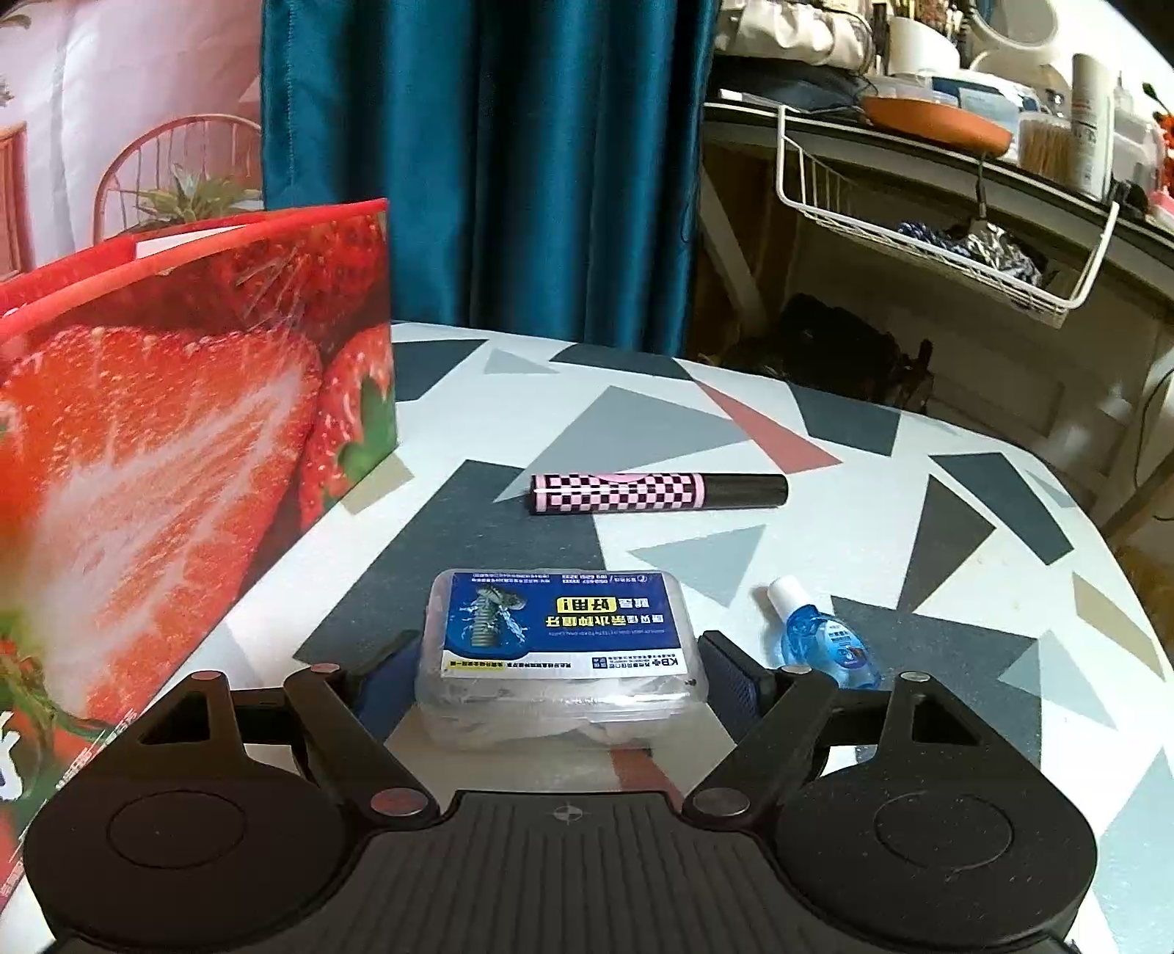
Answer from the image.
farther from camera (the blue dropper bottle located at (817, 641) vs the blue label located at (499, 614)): blue dropper bottle
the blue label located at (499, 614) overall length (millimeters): 53
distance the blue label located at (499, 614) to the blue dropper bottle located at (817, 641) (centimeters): 11.1
